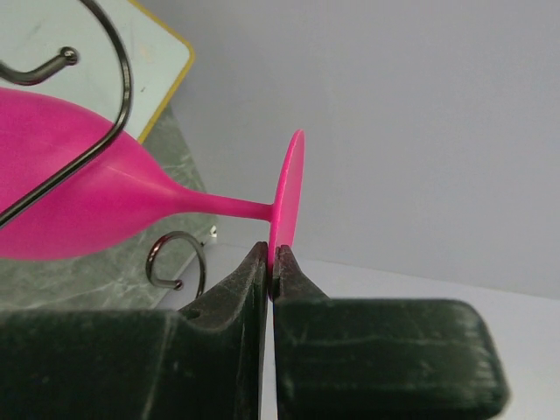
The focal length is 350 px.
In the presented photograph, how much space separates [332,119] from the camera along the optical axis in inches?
19.15

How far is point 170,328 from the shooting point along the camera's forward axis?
0.118 ft

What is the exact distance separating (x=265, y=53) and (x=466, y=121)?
0.27m

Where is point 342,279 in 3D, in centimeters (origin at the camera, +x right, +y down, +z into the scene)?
(10.0, 12.9, 61.7)

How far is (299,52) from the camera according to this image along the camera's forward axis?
0.45 meters

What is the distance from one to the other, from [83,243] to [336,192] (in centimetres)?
44.6

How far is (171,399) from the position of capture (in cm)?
3.6

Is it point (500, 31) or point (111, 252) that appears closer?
point (500, 31)

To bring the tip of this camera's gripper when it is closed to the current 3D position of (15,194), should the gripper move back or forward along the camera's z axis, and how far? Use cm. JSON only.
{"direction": "back", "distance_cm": 2.2}

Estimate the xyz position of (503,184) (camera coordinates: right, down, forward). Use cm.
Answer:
(28.2, -3.0, 44.3)

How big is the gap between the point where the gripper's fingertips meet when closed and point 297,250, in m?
0.53

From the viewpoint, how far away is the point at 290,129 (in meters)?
0.53

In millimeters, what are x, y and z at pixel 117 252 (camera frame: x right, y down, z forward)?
(-258, 69, 522)

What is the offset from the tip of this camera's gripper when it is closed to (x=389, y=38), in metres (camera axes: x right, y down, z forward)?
(0.122, -0.211, 0.243)

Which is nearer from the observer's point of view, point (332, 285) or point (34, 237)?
point (34, 237)

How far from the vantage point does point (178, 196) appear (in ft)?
0.50

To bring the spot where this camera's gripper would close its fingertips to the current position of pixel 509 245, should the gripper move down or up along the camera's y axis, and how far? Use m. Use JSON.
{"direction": "down", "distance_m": 0.037}

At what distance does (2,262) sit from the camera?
38.5 centimetres

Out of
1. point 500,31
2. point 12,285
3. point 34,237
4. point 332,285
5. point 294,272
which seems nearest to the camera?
point 294,272

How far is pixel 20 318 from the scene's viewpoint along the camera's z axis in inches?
1.34

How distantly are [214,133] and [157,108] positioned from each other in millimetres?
202

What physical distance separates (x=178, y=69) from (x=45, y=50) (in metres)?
0.13

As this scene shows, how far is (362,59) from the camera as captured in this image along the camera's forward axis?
1.375 feet

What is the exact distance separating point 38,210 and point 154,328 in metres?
0.13

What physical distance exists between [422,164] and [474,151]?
6.6cm

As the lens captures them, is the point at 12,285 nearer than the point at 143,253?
Yes

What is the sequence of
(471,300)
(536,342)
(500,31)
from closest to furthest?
(500,31)
(536,342)
(471,300)
